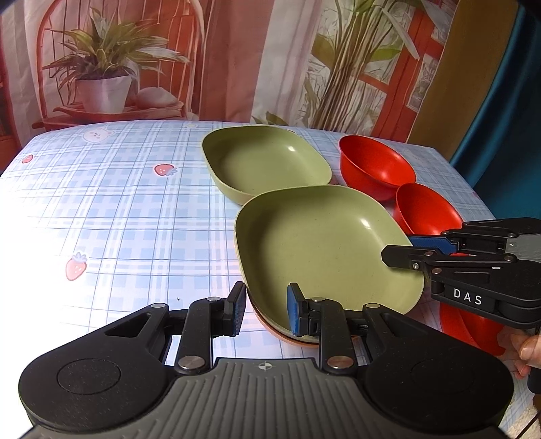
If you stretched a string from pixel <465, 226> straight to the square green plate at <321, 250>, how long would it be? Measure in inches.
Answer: Somewhere around 5.3 in.
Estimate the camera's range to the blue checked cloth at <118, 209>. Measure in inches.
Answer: The camera is 9.4 in from the blue checked cloth at <118, 209>.
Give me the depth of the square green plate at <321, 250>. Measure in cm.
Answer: The camera is 21.2 cm from the square green plate at <321, 250>.
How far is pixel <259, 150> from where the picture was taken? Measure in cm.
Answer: It's roughly 34.3 cm from the lens.
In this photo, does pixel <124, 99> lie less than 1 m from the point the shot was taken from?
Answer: yes
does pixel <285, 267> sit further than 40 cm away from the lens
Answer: no
